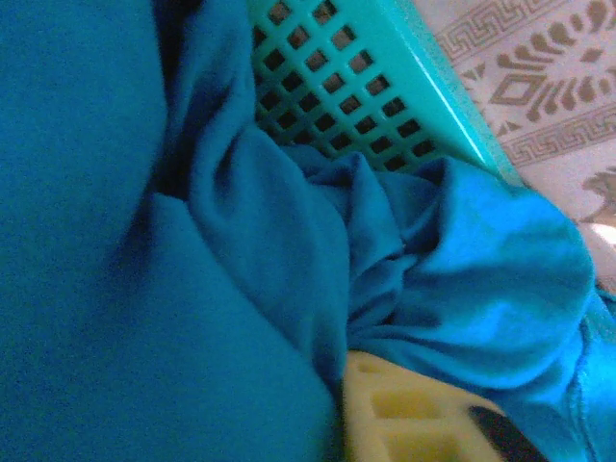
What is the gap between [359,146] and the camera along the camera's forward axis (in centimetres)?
15.7

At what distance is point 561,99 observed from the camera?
134 millimetres

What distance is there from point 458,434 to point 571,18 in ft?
0.423

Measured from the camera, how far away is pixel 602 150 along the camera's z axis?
0.458 ft

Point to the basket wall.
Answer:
[366, 87]

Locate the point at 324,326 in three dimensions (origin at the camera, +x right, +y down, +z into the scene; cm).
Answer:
(0.3, 1.9, 7.6)

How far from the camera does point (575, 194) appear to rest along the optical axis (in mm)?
156

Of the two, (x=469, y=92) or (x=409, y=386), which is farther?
(x=469, y=92)

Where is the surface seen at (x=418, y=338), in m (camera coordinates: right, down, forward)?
(0.028, 0.028, 0.097)

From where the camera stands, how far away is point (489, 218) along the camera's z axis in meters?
0.126

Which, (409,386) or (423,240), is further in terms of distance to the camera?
(423,240)

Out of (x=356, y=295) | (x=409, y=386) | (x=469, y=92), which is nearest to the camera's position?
(x=409, y=386)

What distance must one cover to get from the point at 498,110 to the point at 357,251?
0.091 metres

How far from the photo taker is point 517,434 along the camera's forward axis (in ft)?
0.183

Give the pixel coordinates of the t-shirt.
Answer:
(290, 242)

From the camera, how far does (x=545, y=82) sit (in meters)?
0.132

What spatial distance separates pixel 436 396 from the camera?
0.070m

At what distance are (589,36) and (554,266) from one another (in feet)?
0.243

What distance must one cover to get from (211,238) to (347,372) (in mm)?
39
